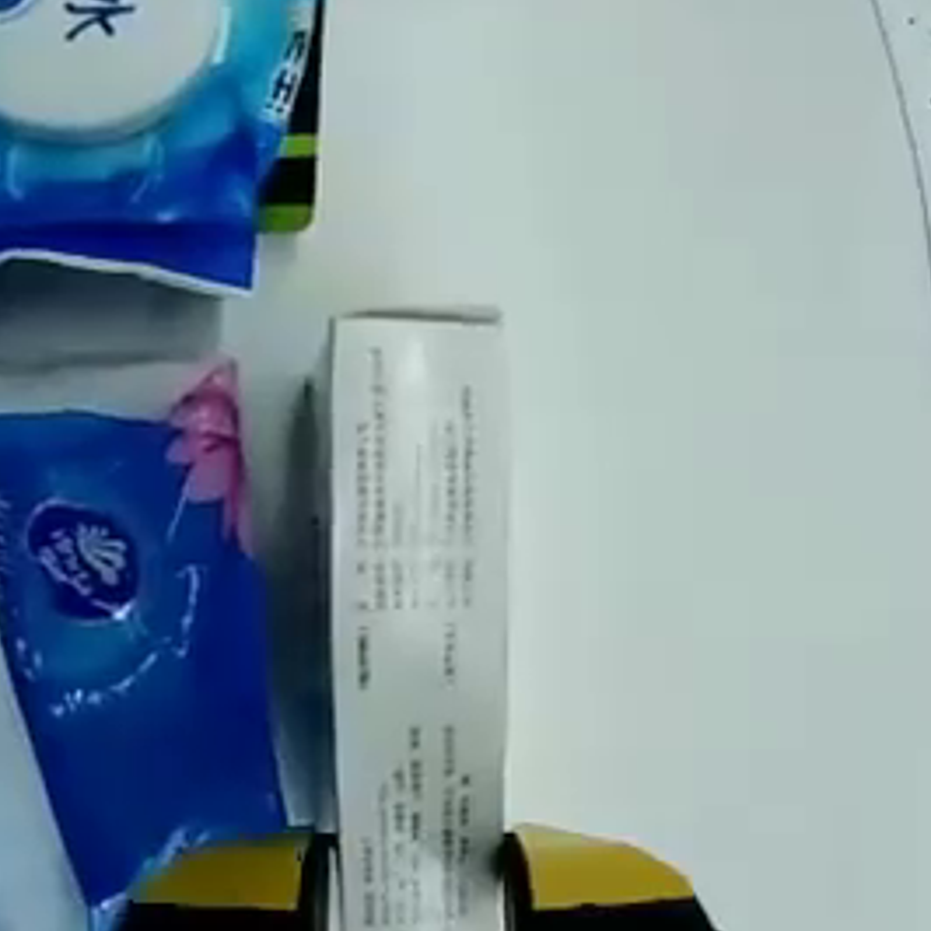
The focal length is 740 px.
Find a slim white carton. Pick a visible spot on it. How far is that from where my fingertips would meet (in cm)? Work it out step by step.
Where the fingertips would meet: pixel (477, 813), depth ≈ 12.8 cm
Slim white carton: pixel (414, 649), depth ≈ 11.0 cm
Ahead = object depth - fingertip depth = 11.0 - 12.8 = -1.8 cm
Right of the fingertips ≈ -1.1 cm
Down from the fingertips ≈ -3.5 cm
Straight-line distance = sqrt(ahead^2 + right^2 + down^2) = sqrt((-1.8)^2 + (-1.1)^2 + (-3.5)^2) = 4.1 cm
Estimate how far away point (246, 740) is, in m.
0.115
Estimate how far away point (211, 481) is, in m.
0.117
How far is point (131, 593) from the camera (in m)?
0.107
